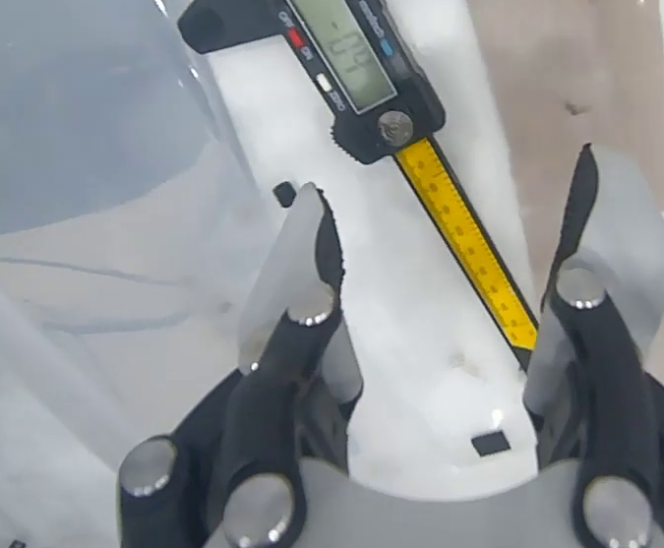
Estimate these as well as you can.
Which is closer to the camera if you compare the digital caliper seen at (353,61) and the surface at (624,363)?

The surface at (624,363)

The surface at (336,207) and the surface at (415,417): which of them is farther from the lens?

The surface at (415,417)

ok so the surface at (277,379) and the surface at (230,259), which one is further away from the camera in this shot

The surface at (230,259)

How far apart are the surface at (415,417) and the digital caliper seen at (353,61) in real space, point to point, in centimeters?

17.2 cm

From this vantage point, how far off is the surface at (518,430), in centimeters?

23.3 cm

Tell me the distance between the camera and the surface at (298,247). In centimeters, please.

10.4 cm

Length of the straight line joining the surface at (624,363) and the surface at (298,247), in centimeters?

6.6 cm

